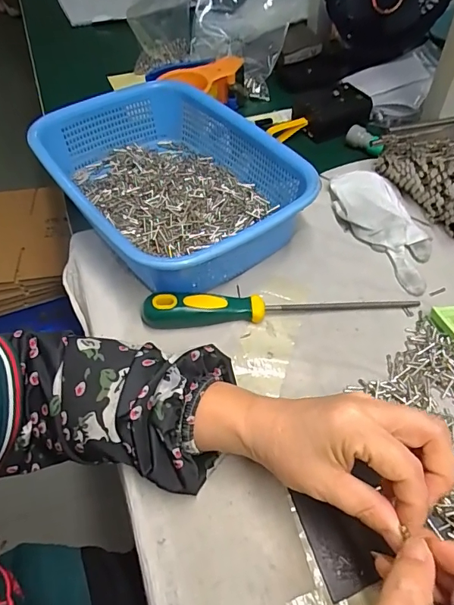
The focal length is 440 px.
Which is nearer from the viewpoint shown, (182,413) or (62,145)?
(182,413)

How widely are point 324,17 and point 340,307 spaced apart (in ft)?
1.643

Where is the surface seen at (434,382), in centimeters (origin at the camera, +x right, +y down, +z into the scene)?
(17.0, 6.5, 35.7)

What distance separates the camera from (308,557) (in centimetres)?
28.1

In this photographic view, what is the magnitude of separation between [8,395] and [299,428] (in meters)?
0.190

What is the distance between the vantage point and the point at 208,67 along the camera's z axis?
60.3 cm

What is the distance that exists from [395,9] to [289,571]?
0.677m

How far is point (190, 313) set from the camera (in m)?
0.384

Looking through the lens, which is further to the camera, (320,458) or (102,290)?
(102,290)

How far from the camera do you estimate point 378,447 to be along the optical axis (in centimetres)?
22.7

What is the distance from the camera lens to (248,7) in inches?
26.80

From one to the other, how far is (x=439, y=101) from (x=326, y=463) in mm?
444

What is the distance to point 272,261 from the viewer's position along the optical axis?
447 mm

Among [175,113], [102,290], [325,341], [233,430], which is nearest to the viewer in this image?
[233,430]

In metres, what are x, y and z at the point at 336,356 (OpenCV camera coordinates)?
(0.094, 0.046, 0.374)

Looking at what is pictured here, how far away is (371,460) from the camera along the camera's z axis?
22.9 centimetres

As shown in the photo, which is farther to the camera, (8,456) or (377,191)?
(377,191)

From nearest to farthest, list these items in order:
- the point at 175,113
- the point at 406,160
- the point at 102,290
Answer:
the point at 102,290
the point at 406,160
the point at 175,113

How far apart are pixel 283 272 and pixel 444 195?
0.627 ft

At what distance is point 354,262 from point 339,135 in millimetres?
224

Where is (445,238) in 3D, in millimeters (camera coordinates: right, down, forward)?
(232, -67, 464)

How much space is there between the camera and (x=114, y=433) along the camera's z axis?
0.944ft

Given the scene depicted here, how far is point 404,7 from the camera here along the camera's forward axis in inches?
23.67
